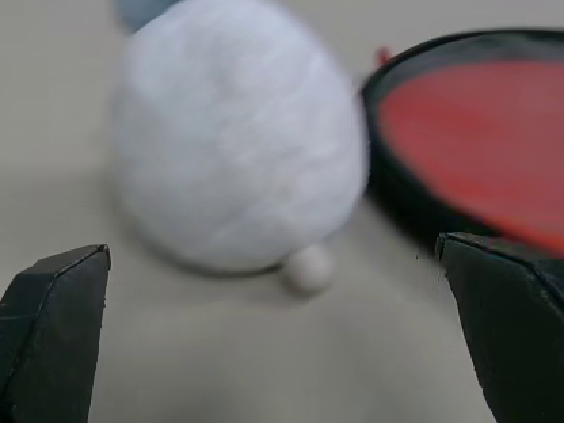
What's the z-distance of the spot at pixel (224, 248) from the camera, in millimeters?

about 142 mm

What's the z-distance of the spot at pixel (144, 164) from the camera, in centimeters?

about 13.7 cm

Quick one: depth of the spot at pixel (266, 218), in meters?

about 0.137 m

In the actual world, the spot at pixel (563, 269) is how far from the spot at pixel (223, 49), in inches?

about 3.4 in

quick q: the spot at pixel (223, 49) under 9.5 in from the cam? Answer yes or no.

yes

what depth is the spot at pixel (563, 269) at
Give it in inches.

about 3.2 in

